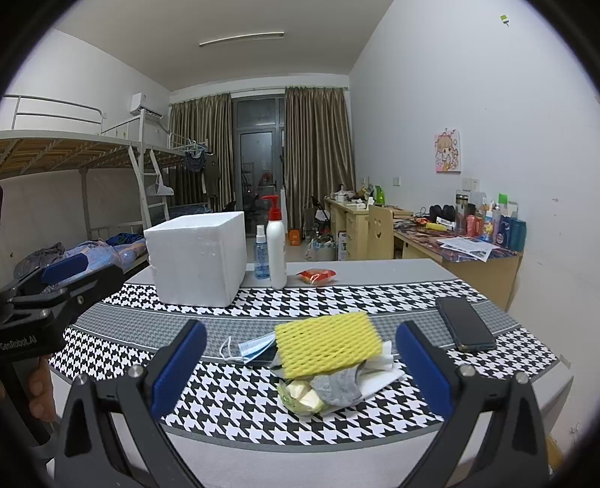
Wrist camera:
Depth to the grey sock at pixel x=338, y=389, please. Answer in centimeters. Answer in JSON. -> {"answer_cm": 20.0}
What's the range from the camera to the blue face mask at pixel x=249, y=347 (centimeters)? Answer in JSON. -> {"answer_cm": 29.3}
In this image, which is closer: the dark phone at pixel x=465, y=323 or the crumpled yellow-green wrapper at pixel x=300, y=398? Answer in JSON. -> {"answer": "crumpled yellow-green wrapper"}
If I'm looking through this camera, how far away is the red snack packet at pixel x=317, y=277 (centimeters)? Answer in JSON. -> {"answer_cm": 50.8}
how far away is pixel x=216, y=319 from the camera in this shot
Answer in centimeters. Answer in JSON. -> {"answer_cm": 38.2}
